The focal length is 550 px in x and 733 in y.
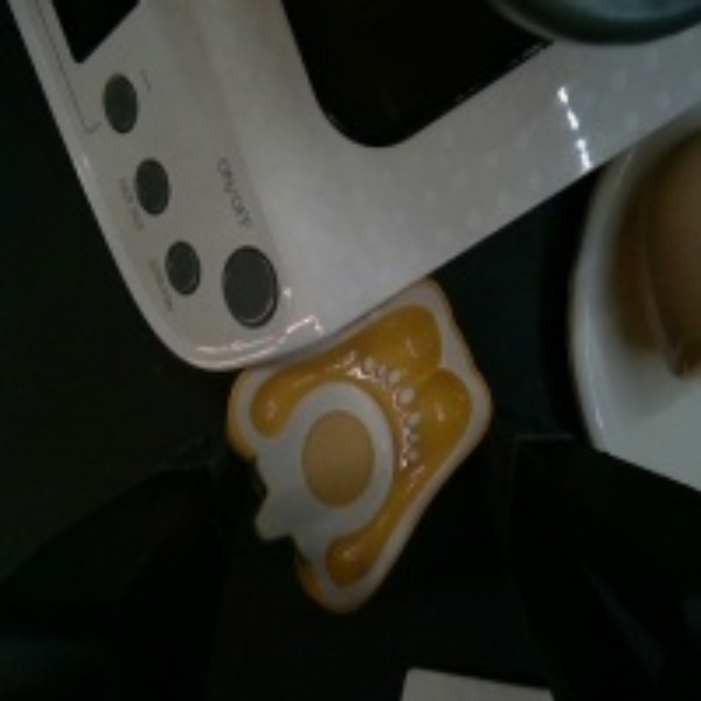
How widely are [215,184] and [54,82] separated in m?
0.043

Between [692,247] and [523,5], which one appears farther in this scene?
[692,247]

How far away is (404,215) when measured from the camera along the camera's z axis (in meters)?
0.114

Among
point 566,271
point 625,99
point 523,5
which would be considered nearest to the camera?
point 523,5

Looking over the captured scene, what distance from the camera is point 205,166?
0.115 m

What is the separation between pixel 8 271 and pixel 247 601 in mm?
97

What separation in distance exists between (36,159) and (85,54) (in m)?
0.043

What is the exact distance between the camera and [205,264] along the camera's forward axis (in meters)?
0.120

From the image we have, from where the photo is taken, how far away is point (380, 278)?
115mm

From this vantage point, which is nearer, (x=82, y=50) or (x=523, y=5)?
(x=523, y=5)

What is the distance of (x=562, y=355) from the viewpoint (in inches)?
5.78

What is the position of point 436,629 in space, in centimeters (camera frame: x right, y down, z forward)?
(2.4, 5.9, 15.4)

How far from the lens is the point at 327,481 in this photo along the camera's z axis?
0.406 ft

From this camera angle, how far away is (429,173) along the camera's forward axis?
0.370 ft

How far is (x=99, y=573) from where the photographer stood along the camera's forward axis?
0.077 m

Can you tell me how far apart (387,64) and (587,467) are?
0.071m

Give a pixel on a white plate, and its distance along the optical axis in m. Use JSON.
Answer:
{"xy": [671, 362], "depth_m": 0.123}

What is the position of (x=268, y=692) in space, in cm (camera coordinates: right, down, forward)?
(-2.4, 7.5, 15.7)
